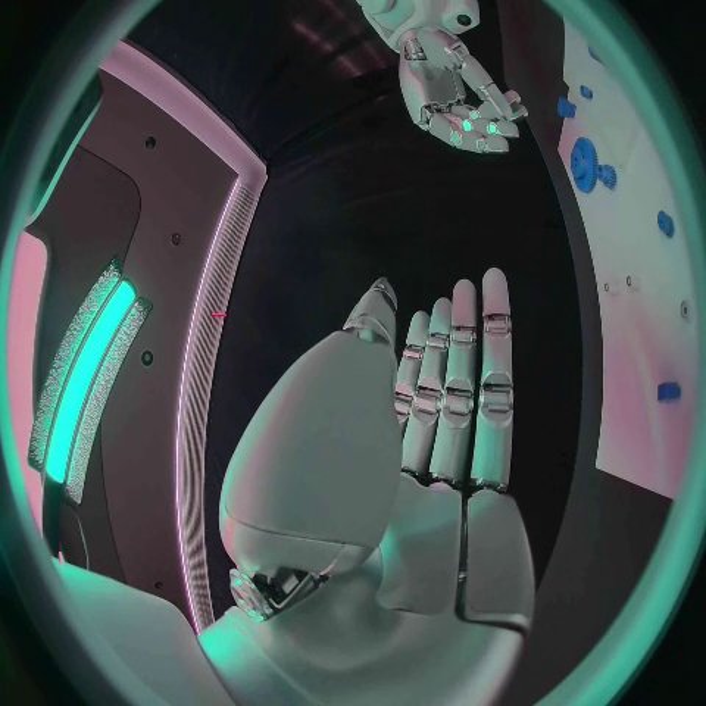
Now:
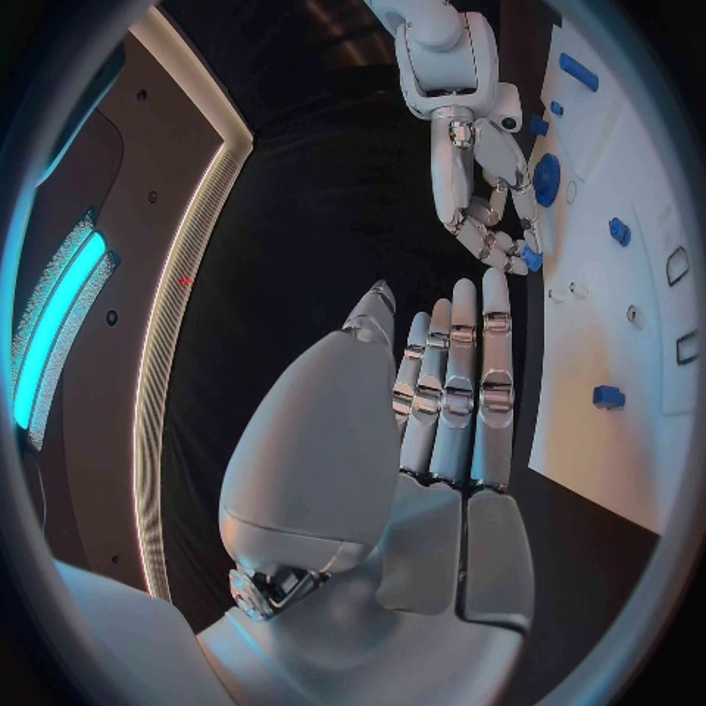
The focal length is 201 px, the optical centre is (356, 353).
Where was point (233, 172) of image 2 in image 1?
[251, 204]
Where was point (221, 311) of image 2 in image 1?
[255, 340]
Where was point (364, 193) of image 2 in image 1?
[385, 203]
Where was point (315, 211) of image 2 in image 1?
[339, 228]
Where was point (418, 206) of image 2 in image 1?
[442, 207]
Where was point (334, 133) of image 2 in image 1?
[346, 148]
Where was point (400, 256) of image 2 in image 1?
[431, 261]
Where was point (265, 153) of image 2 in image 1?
[280, 180]
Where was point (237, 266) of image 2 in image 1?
[267, 295]
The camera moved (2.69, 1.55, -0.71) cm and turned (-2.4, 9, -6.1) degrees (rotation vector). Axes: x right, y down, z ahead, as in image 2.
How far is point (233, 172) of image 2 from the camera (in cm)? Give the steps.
In image 1: (251, 204)
Lens distortion: too large to triangulate
Estimated depth ≈ 108.3 cm
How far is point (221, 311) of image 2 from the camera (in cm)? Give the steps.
In image 1: (255, 340)
Lens distortion: too large to triangulate
Estimated depth ≈ 85.5 cm
